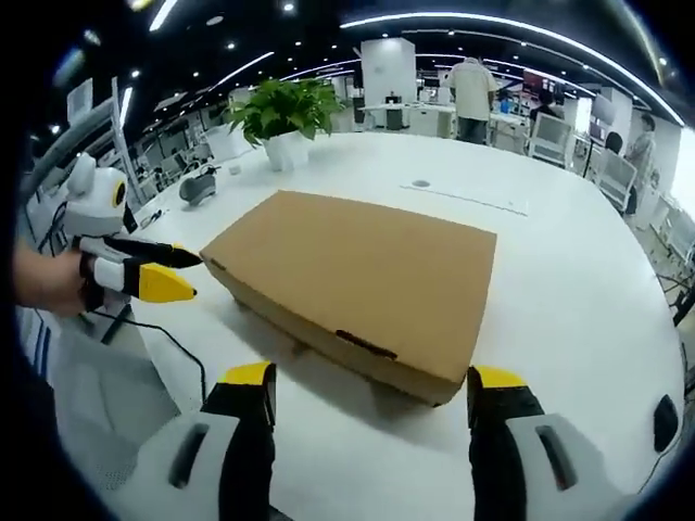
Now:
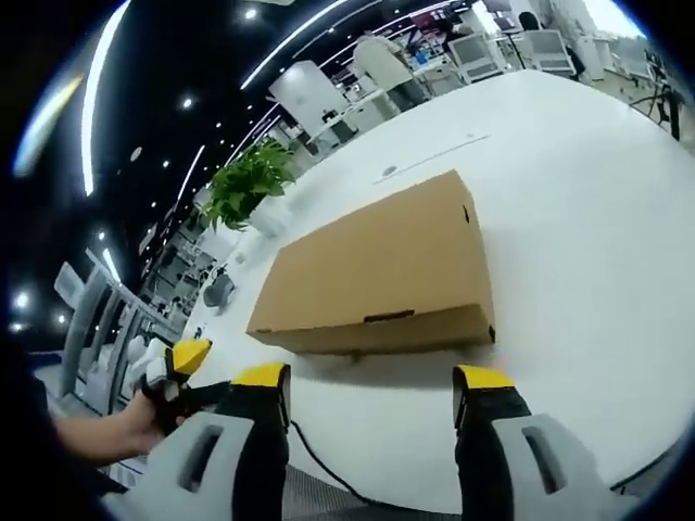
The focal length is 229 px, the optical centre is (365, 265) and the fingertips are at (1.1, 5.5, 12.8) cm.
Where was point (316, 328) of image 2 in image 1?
[276, 302]
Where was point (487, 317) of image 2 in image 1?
[451, 395]
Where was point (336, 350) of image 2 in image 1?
[283, 328]
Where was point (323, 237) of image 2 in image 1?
[328, 207]
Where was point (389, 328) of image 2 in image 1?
[353, 350]
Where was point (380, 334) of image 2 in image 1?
[340, 349]
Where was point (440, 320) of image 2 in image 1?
[405, 372]
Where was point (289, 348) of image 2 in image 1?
[233, 293]
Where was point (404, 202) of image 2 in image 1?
[430, 230]
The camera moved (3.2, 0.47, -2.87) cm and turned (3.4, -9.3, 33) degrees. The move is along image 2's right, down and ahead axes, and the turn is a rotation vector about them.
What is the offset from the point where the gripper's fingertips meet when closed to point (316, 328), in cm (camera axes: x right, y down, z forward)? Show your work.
Same point in image 1: (276, 302)
Lens distortion: small
Corrected for the turn = (276, 302) rotated by (-3.4, 9.3, -33) degrees = (350, 345)
Disparity in x = 350 - 316 = 34 px
Pixels from centre = 350 - 365 = -15 px
Depth = (focal length · move right - pixels from centre · move ahead) / disparity = (229 · 3.2 - (-15) · (-2.87)) / 34 = (732.8 - 43.05) / 34 = 689.75 / 34 = 20.3 cm
Right of the camera ≈ -4.5 cm
Down from the camera ≈ 5.8 cm
From the fingertips = (right, down, depth) - fingertips = (-4.5, 5.8, 20.3) - (1.1, 5.5, 12.8) = (-5.6, 0.3, 7.5) cm
Would closing now pinch that exact spot? no
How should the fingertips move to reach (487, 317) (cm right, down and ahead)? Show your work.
Same point in image 1: (451, 395)
Lens distortion: too large to triangulate
Depth by eye ≈ 13.9 cm
Right of the camera ≈ 8.4 cm
Down from the camera ≈ 3.6 cm
From the fingertips = (right, down, depth) - fingertips = (8.4, 3.6, 13.9) - (1.1, 5.5, 12.8) = (7.3, -1.9, 1.1) cm
Would closing now pinch that exact spot? no
